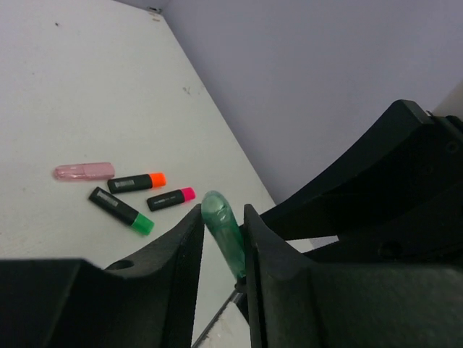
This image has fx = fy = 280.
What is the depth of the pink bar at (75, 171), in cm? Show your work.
Actual size: about 8.3 cm
Edges: (53, 173), (113, 170)
Apparent size = sqrt((113 - 53)^2 + (173 - 170)^2) = 60 px
Distance from the camera = focal length * actual size / apparent size = 280 * 8.3 / 60 = 38.7 cm
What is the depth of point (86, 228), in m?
0.385
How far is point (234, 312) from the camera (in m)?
0.506
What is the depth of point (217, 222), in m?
0.130
